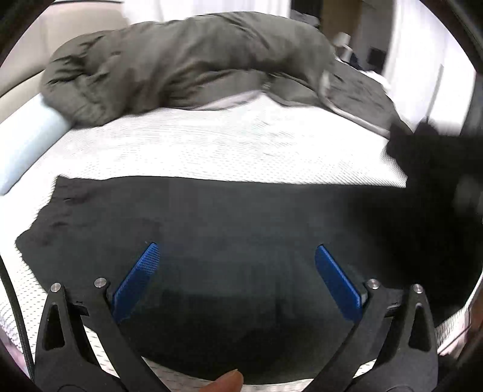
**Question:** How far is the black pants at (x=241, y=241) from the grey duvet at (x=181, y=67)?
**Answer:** 491 mm

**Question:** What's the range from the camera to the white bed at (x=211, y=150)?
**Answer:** 330 mm

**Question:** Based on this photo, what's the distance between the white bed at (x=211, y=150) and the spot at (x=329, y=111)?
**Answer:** 506 mm

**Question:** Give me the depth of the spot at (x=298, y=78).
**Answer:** 587 mm

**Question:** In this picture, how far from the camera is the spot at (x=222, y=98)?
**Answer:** 508 mm

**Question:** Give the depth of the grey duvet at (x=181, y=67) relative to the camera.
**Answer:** 411 mm

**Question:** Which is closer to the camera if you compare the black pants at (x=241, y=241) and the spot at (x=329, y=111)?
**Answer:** the black pants at (x=241, y=241)

